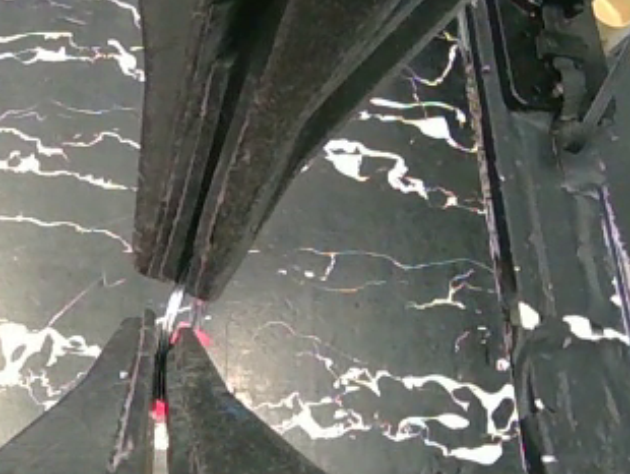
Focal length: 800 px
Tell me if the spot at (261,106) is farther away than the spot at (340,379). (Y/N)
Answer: N.
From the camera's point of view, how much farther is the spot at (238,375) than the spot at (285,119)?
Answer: 25.2 cm.
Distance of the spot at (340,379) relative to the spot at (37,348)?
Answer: 14.1 cm.
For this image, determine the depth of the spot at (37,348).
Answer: 33.4 cm.
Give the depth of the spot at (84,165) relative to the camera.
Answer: 37.8 cm.
